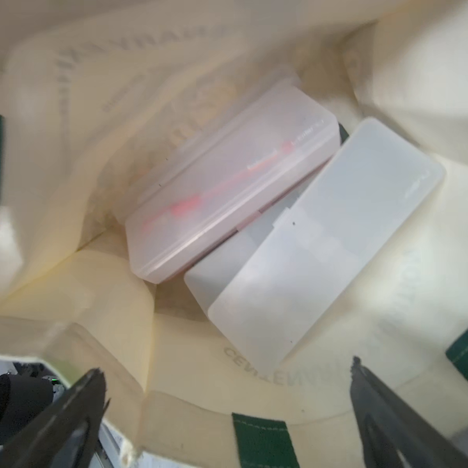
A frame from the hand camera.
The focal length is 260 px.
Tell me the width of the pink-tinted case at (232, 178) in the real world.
Around 8.9cm, I'd say.
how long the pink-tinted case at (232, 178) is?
Approximately 19.4cm.
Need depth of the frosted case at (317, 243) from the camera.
It's roughly 20.3cm from the lens.
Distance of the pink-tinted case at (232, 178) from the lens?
That's 21.7cm.
